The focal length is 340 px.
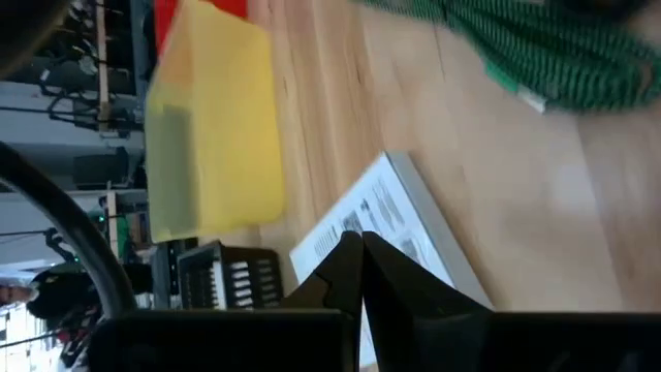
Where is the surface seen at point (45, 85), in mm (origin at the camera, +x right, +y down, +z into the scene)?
(-2631, -955, 3032)

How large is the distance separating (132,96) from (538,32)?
370.2cm

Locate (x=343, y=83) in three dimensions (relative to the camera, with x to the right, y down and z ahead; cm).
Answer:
(0.7, -6.7, 21.0)

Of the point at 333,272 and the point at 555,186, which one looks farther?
the point at 555,186

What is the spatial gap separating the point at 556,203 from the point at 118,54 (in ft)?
12.801

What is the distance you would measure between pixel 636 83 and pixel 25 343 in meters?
3.603

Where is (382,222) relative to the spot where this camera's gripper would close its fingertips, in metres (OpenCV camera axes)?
(0.014, -0.003, 0.053)

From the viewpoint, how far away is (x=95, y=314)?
2.538m

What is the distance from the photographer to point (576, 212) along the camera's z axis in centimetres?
11.2

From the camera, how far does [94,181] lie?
4362 mm

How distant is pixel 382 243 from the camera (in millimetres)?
95

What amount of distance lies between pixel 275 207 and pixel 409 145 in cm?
13.9

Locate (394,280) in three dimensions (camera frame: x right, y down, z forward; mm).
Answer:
(13, 19, 72)

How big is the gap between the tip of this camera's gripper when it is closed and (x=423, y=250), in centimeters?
4.8

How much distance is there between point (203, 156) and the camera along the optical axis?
23.2 cm

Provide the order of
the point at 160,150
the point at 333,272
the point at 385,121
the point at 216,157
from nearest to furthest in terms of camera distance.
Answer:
the point at 333,272 → the point at 385,121 → the point at 216,157 → the point at 160,150

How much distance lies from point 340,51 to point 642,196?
16.8 centimetres

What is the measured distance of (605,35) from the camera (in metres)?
0.102

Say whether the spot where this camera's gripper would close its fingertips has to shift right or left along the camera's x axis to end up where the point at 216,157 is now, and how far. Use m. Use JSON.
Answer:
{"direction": "left", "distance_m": 0.092}

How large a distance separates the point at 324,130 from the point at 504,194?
5.05 inches

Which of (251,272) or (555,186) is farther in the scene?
(251,272)

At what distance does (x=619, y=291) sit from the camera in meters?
0.103

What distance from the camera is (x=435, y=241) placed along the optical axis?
0.476 ft

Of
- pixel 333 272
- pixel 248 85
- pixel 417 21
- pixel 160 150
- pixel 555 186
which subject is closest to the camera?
pixel 333 272

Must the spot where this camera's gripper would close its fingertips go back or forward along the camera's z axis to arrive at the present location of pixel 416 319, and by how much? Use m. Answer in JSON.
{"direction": "back", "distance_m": 0.053}

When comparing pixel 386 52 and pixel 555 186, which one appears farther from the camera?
pixel 386 52

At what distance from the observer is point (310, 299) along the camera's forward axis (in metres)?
0.063
